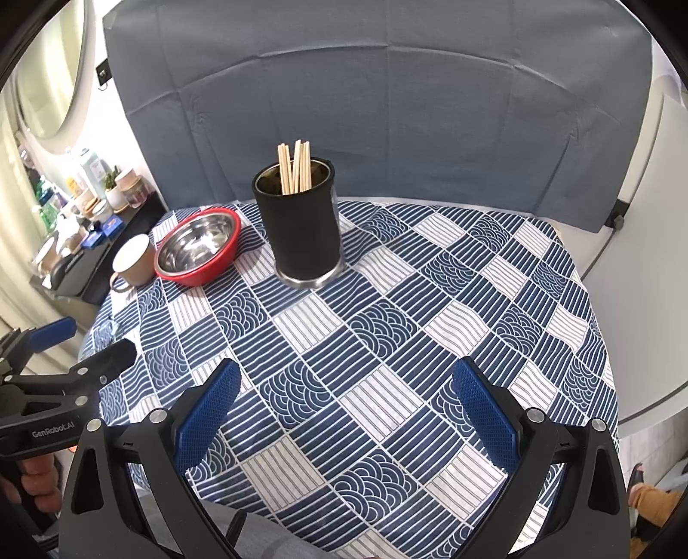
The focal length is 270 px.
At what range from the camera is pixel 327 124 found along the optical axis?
15.84 inches

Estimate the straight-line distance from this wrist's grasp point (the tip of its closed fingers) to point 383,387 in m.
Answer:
0.197

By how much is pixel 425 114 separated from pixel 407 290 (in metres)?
0.301

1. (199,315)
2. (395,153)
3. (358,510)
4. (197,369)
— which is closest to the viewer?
(358,510)

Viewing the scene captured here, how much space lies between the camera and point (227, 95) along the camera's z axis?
1.169 feet

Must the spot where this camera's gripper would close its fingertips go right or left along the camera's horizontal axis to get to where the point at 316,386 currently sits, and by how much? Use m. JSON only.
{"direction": "left", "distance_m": 0.034}

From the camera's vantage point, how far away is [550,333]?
0.314 meters

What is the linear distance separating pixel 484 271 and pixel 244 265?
0.407 metres

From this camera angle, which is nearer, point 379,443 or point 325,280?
point 379,443

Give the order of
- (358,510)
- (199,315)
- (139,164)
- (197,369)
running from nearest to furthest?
(358,510), (197,369), (199,315), (139,164)

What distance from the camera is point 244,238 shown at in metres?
0.485

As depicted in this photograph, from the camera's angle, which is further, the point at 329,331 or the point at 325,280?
the point at 325,280

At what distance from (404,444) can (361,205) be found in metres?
0.435

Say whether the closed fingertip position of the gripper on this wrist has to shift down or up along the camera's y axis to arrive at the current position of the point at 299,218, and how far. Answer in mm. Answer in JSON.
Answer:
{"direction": "up", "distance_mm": 118}

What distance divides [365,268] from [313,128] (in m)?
0.270

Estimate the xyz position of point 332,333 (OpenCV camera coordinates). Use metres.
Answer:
(-0.014, 0.064, 0.350)

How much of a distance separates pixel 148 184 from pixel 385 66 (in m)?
0.624

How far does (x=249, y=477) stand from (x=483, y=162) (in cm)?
61.9

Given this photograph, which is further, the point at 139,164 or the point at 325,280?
the point at 139,164

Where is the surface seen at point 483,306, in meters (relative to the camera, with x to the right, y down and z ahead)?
(0.212, 0.030, 0.357)

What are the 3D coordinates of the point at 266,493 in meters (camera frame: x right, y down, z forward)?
(-0.086, 0.235, 0.223)

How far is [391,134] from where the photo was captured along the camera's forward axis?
0.407m

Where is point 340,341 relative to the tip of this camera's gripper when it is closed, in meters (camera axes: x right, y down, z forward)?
(-0.004, 0.036, 0.212)

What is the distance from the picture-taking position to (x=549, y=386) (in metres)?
0.266

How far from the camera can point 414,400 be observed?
0.940ft

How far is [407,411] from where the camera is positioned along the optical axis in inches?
10.99

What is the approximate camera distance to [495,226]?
452 millimetres
